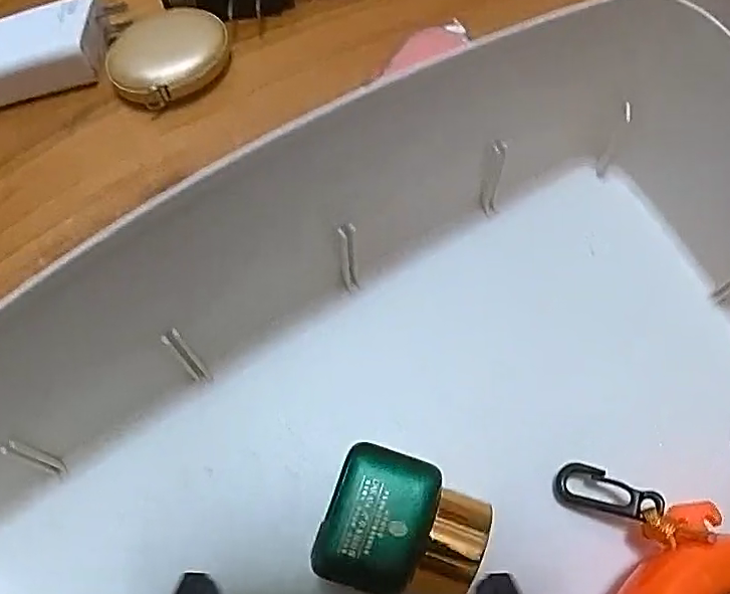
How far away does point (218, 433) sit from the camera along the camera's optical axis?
0.619 feet

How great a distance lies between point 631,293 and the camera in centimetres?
21.0

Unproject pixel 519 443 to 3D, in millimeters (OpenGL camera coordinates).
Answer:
(50, -45, -188)

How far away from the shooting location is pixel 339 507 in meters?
0.146

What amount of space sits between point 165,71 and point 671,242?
0.684 ft

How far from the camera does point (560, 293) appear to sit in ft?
0.687

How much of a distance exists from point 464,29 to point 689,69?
0.102 m

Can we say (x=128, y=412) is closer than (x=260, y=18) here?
Yes

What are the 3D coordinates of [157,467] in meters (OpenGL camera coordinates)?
(-0.067, -0.053, -0.184)

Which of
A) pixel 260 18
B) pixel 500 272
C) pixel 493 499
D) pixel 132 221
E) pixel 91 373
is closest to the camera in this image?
pixel 132 221

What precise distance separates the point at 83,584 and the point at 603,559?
6.67 inches

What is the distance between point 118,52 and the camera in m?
0.238

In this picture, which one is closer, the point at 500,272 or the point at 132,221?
the point at 132,221

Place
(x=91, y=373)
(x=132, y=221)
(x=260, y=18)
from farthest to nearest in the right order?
(x=260, y=18) → (x=91, y=373) → (x=132, y=221)

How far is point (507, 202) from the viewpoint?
0.726 feet

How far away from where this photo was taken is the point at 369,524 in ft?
0.471

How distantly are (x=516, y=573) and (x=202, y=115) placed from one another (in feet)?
0.681

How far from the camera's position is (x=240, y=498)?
0.592 feet

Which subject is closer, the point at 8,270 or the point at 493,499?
the point at 493,499

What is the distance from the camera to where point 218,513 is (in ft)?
0.585

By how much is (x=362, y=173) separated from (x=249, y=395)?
0.080m

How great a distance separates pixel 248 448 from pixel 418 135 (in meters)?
0.107

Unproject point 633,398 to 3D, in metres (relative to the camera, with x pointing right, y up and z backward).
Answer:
(0.092, -0.031, -0.195)
